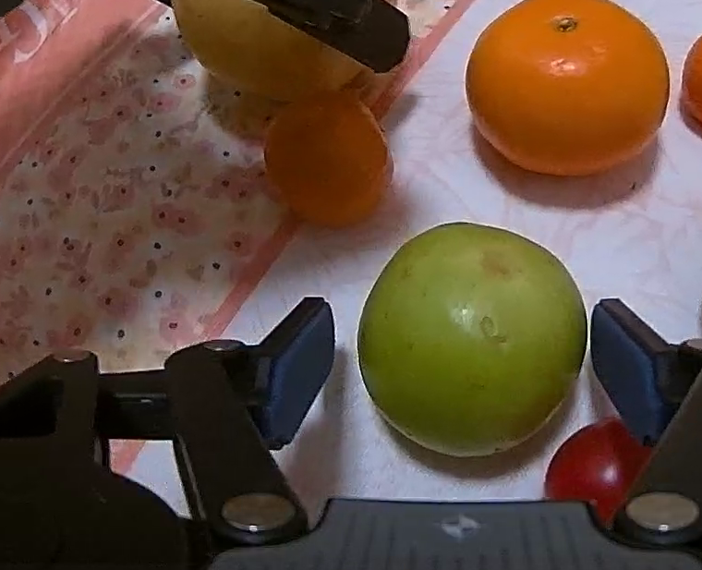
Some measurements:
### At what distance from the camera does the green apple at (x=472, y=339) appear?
121mm

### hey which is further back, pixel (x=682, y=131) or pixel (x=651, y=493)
pixel (x=682, y=131)

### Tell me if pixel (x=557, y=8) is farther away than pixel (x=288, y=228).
no

